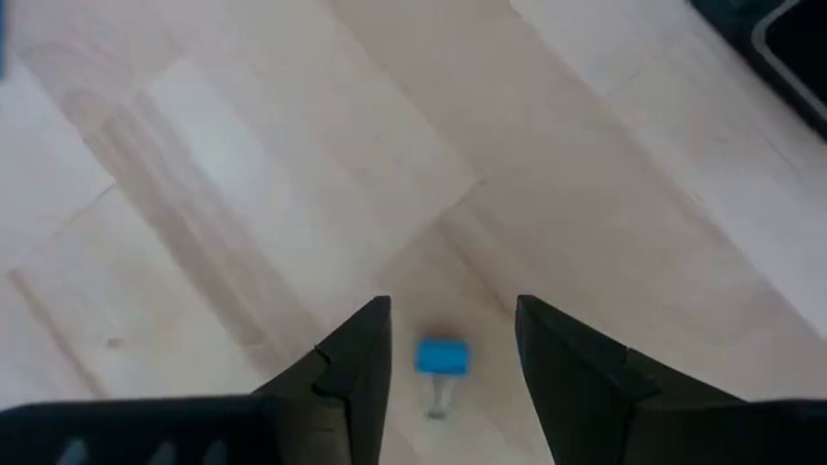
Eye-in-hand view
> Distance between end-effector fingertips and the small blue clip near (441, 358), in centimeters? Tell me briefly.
The distance from the fingertips to the small blue clip near (441, 358) is 2.1 centimeters.
